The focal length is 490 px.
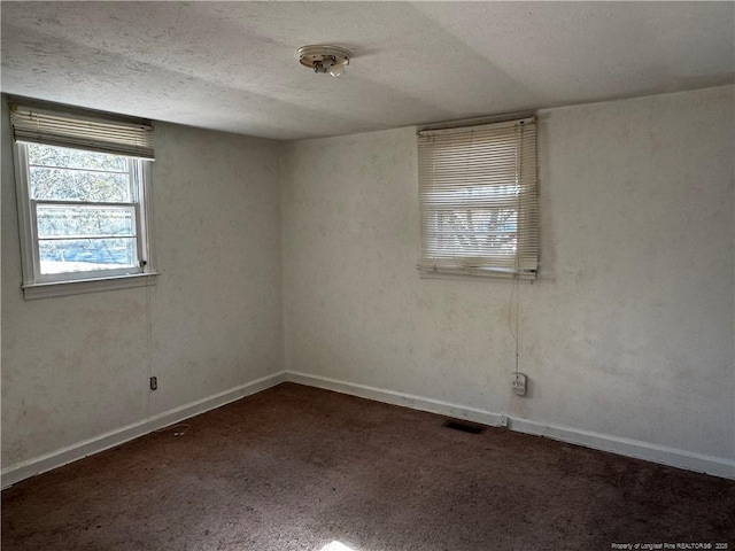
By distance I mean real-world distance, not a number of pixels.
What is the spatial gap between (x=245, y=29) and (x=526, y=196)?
2.23 metres

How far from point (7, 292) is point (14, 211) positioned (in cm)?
47

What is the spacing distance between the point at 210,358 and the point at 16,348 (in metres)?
1.44

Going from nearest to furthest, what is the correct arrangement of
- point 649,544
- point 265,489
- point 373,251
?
point 649,544 → point 265,489 → point 373,251

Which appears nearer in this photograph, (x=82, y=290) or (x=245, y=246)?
(x=82, y=290)

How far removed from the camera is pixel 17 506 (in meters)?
2.66

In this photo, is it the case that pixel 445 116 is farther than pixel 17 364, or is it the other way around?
pixel 445 116

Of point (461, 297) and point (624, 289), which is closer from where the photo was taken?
point (624, 289)

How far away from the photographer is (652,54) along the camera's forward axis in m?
2.18

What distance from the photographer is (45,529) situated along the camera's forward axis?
247 centimetres

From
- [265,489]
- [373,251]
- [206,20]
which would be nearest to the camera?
[206,20]

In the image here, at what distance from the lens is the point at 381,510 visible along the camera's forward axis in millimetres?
2615

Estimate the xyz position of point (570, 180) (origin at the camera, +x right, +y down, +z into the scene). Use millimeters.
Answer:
(1346, -629, 3254)

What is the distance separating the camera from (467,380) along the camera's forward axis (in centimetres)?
381

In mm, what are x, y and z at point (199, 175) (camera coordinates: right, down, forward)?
(-1347, -804, 3922)

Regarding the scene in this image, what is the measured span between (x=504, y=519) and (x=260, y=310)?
2799 mm

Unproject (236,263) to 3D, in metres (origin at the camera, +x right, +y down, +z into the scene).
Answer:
(-1.15, -0.11, 4.28)

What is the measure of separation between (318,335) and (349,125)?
194cm

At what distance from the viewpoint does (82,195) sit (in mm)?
3209

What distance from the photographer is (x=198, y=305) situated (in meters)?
3.98

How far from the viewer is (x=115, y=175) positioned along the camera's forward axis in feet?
11.2

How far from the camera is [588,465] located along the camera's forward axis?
3.05 m

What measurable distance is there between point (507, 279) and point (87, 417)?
9.97 ft
